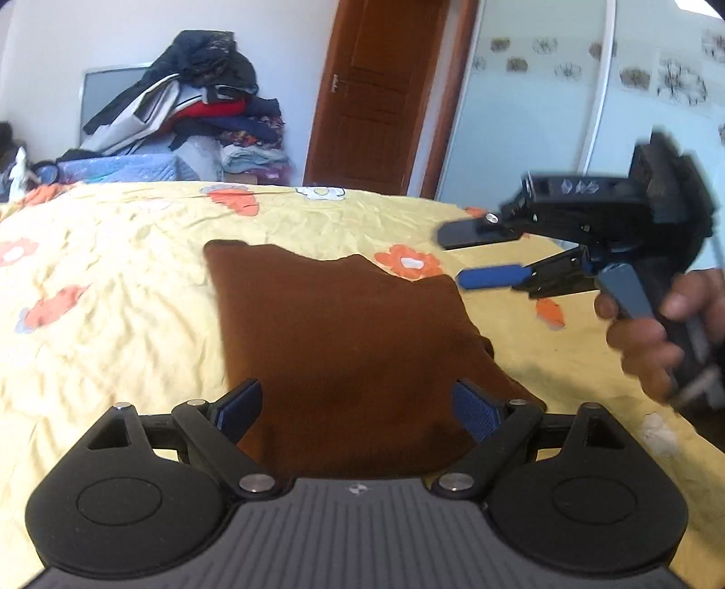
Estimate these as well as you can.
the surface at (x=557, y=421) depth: 83 mm
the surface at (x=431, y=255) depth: 501 mm
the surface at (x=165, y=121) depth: 1378 mm
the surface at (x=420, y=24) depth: 2014 mm
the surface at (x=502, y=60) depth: 1075 mm
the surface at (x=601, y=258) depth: 197 mm
